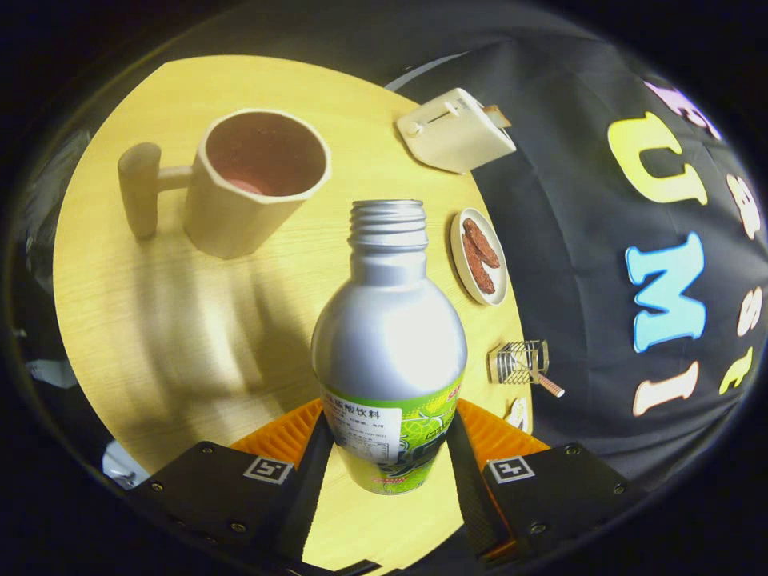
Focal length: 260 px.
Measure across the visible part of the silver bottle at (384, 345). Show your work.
Real size ~ 5.8 cm
Endpoints: (313, 366), (462, 324)
Size in pixels = sqrt((462 - 313)**2 + (366 - 324)**2) = 155 px
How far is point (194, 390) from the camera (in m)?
0.147
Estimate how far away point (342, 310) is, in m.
0.089
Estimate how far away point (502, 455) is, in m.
0.079
